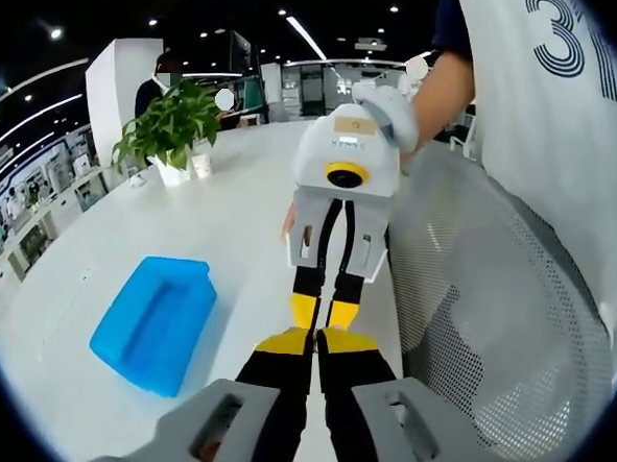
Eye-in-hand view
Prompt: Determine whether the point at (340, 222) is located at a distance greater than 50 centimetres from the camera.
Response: No.

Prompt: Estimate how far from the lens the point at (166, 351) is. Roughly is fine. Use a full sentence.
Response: From the viewpoint of this photo, the point at (166, 351) is 15 centimetres away.

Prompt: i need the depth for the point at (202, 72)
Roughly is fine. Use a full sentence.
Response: From the lens, the point at (202, 72) is about 385 centimetres away.

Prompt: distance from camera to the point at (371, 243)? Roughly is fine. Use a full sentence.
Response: The camera sees the point at (371, 243) at a depth of 17 centimetres.

